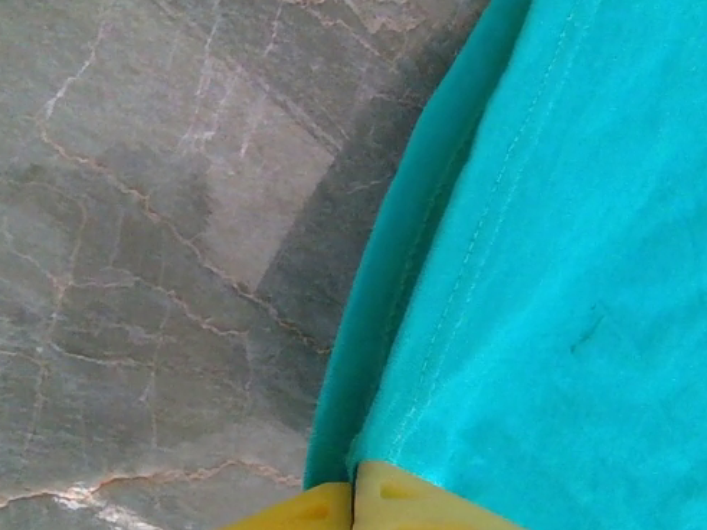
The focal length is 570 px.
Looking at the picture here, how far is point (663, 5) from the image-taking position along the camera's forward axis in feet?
0.435

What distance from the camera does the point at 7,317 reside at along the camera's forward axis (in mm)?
115

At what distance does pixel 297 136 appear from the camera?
13.2 cm

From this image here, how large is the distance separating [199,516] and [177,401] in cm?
3.0

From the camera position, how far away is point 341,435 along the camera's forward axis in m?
0.107

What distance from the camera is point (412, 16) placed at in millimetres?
139

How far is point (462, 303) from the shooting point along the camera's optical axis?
0.406 ft

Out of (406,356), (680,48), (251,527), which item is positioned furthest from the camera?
(680,48)

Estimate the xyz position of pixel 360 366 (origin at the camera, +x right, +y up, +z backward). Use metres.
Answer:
(0.001, -0.020, -0.111)

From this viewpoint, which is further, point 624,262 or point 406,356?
point 624,262

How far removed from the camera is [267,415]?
0.448 feet

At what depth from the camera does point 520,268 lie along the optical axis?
12.8cm

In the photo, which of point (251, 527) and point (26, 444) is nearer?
point (251, 527)

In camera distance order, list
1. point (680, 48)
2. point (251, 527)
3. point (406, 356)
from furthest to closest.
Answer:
1. point (680, 48)
2. point (406, 356)
3. point (251, 527)

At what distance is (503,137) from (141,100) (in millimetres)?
77

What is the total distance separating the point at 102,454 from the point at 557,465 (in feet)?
0.359

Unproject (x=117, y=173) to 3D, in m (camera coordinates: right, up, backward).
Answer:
(-0.050, 0.019, -0.120)

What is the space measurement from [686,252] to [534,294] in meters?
0.047

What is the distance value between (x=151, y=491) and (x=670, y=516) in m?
0.142

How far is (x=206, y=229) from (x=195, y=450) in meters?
0.052

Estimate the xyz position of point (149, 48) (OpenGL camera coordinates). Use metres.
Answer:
(-0.043, 0.045, -0.119)

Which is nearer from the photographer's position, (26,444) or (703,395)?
(26,444)

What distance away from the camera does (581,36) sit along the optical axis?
127 millimetres
